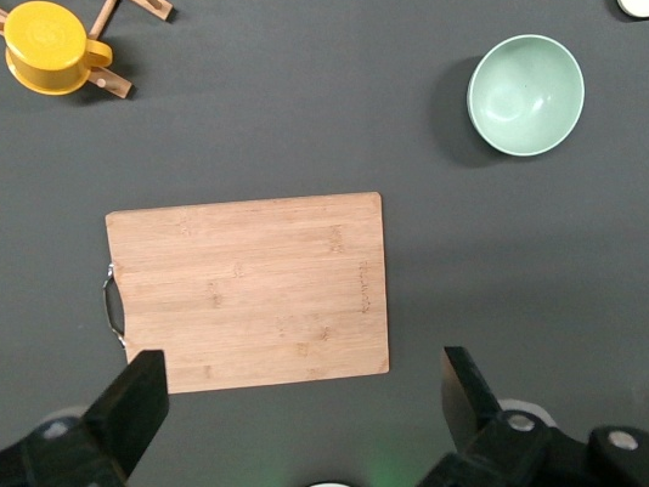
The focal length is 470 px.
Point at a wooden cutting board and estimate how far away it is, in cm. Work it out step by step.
Pixel: (254, 293)
Opposite edges: (123, 304), (384, 282)
Span in the image = sqrt((384 - 123)^2 + (304 - 282)^2) = 262 px
Physical span ≈ 32.3 cm
Distance = focal length * physical span / span in the image = 470 * 32.3 / 262 = 57.9 cm
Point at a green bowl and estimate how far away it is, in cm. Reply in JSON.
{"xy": [524, 95], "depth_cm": 57.5}
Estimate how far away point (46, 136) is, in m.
0.55
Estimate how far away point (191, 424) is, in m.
0.62
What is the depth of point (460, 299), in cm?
62.0
